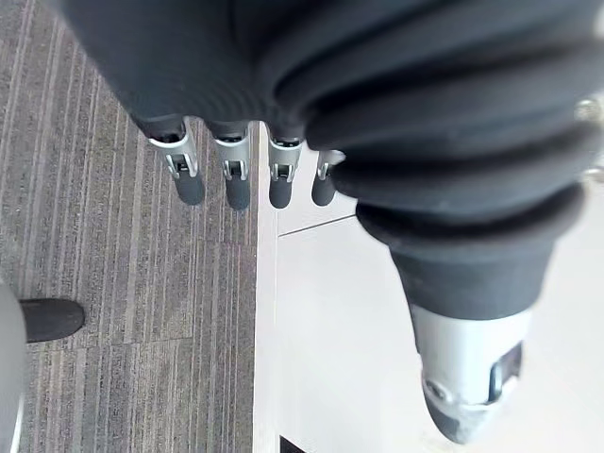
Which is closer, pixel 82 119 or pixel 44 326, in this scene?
pixel 44 326

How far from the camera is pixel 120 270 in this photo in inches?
21.93

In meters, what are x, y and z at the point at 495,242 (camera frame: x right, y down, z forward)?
(0.040, 0.002, 0.061)

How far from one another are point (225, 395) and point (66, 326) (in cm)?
35.0

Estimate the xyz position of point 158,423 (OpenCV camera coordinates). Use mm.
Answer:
(-299, 374, 568)

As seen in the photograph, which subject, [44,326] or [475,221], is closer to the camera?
[475,221]

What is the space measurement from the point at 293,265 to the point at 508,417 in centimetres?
41.0

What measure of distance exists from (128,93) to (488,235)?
3.93 inches

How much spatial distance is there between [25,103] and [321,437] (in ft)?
2.537

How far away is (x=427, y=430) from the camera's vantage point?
344 mm

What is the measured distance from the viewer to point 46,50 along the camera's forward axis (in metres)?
0.517

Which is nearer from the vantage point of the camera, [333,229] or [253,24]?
[253,24]

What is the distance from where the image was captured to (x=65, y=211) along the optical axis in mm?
515

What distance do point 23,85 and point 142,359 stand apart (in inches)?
21.19

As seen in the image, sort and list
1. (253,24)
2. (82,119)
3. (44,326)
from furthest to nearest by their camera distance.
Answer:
(82,119) → (44,326) → (253,24)

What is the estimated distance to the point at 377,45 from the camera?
0.051m

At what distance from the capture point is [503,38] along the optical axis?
4.4 centimetres

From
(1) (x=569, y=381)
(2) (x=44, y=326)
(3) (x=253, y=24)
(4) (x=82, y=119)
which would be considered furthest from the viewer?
(4) (x=82, y=119)

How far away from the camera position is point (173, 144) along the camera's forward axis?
0.387 feet

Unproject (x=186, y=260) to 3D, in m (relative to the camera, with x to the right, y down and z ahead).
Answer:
(-0.271, 0.058, 0.632)

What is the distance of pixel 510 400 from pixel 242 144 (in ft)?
1.119

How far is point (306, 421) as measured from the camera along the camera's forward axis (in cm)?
52.6

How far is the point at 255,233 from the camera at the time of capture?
0.741 metres
